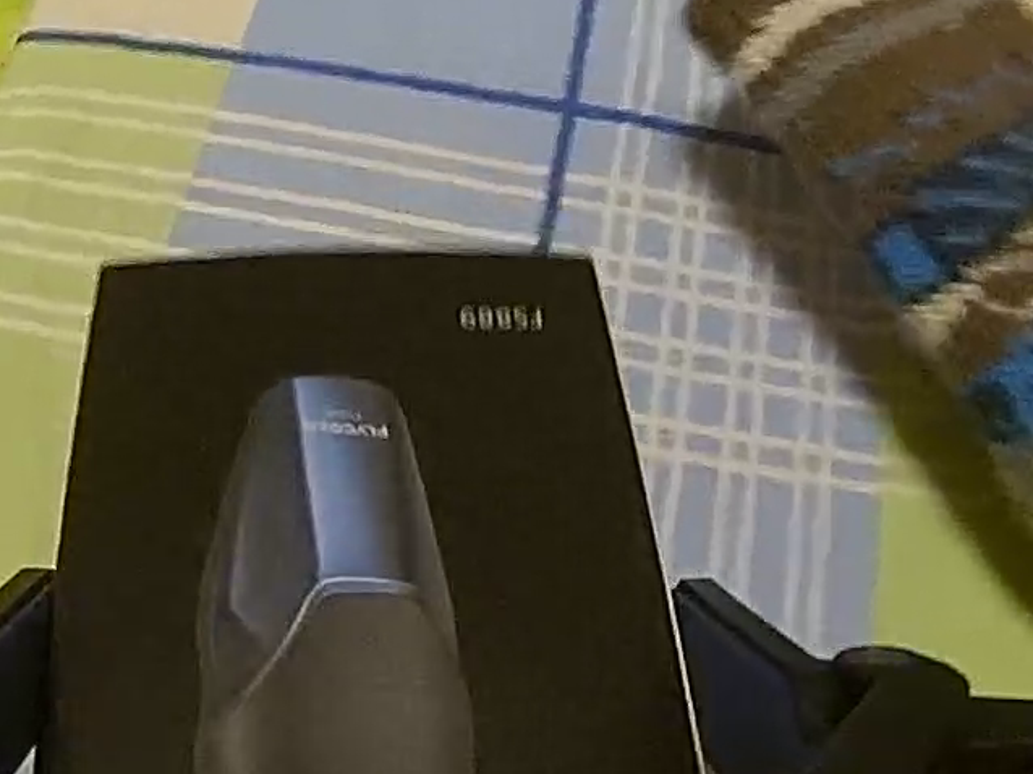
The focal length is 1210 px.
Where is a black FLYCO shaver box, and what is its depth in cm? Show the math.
Pixel: (306, 447)
Edges: (55, 592), (666, 592)
Size in pixels = 666 - 55 = 611 px
Actual size ~ 7.5 cm
Depth = focal length * actual size / size in pixels = 1210 * 7.5 / 611 = 14.9 cm
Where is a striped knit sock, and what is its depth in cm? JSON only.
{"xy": [883, 52], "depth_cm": 20.2}
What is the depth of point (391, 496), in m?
0.146
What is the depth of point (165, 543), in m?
0.147
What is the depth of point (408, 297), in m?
0.175
